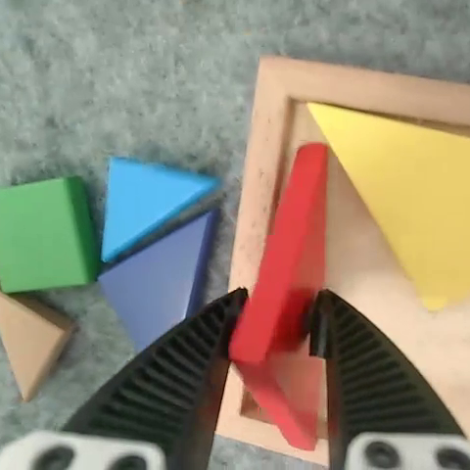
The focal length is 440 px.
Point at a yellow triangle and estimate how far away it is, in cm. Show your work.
Location: (469, 211)
Endpoints: (419, 293), (456, 135)
Apparent span = √((456 − 419)² + (293 − 135)²) = 162 px
Actual span ≈ 4.5 cm
Depth = focal length × actual span ÷ apparent span = 440 × 4.5 ÷ 162 = 12.2 cm
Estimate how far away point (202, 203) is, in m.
0.142
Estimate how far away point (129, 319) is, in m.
0.147
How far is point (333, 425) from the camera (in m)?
0.087
